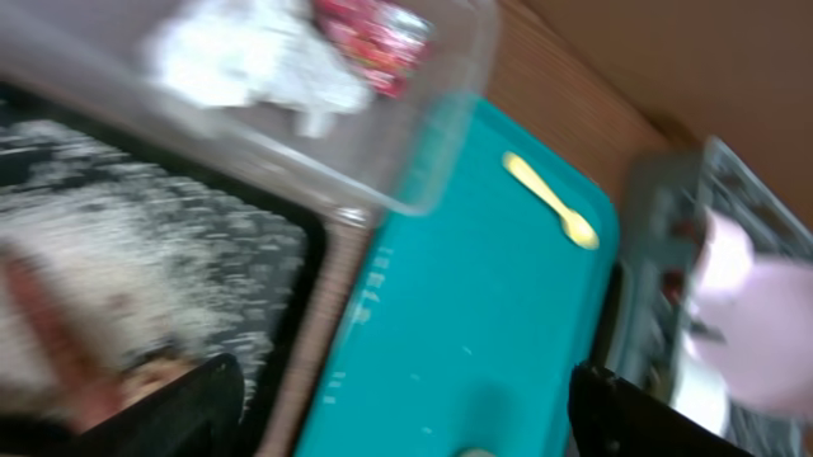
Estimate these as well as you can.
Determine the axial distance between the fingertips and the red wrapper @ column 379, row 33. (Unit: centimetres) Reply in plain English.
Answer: Ignoring sideways offset, the red wrapper @ column 379, row 33 is ahead of the fingertips along the gripper's axis by 30.9 centimetres.
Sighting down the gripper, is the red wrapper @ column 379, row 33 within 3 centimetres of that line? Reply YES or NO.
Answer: NO
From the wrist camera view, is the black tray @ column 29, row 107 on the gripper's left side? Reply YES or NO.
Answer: YES
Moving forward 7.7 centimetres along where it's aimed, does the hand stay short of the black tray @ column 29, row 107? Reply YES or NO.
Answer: YES
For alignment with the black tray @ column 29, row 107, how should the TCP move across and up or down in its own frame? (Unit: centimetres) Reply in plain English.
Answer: To center the black tray @ column 29, row 107 on the tool axis, the gripper moves 23.1 centimetres left and 3.0 centimetres up.
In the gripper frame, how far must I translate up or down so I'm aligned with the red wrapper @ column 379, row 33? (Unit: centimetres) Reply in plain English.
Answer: The gripper's vertical error to the red wrapper @ column 379, row 33, expressed in its own frame, is 6.9 centimetres up.
